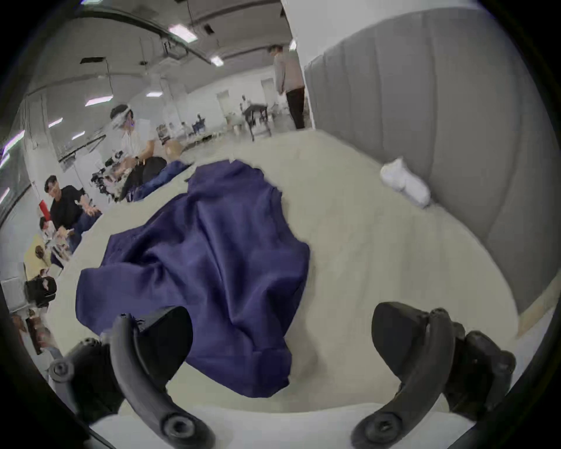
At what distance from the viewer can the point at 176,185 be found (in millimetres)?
634

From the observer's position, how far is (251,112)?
2.48m

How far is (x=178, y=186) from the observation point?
24.07 inches
